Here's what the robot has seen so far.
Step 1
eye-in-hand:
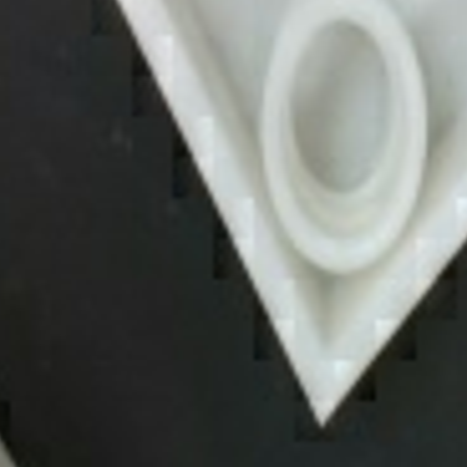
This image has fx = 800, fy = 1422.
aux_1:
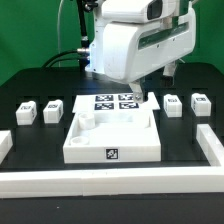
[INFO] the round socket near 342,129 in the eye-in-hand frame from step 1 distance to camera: 18.2 centimeters
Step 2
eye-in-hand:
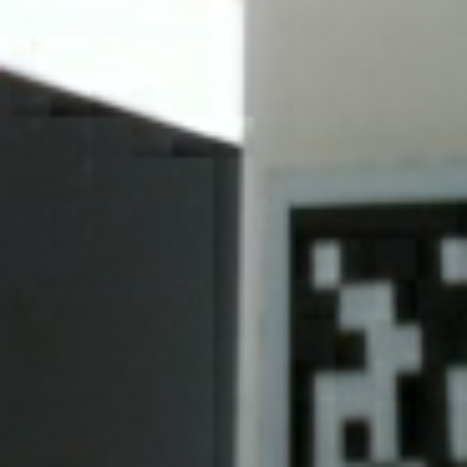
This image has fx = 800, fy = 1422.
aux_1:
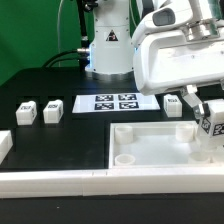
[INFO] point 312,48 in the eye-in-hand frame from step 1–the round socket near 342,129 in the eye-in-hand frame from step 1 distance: 1.3 centimeters
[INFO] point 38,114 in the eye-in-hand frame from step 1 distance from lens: 19.0 centimeters
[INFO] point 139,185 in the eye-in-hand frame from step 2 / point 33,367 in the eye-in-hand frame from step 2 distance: 5.9 centimeters
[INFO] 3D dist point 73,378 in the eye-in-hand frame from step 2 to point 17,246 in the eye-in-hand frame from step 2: 3.5 centimeters
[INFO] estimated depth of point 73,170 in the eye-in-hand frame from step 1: 19.1 centimeters
